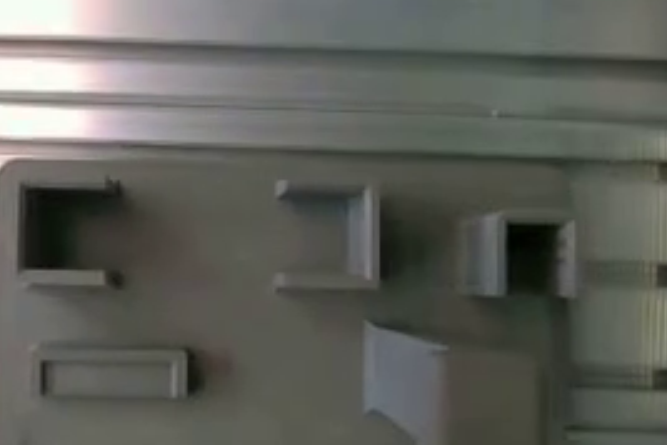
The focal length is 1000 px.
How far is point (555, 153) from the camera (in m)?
0.38
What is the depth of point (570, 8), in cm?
38.5
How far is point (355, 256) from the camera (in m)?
0.36
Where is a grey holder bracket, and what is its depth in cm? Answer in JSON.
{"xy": [510, 251], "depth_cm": 36.6}
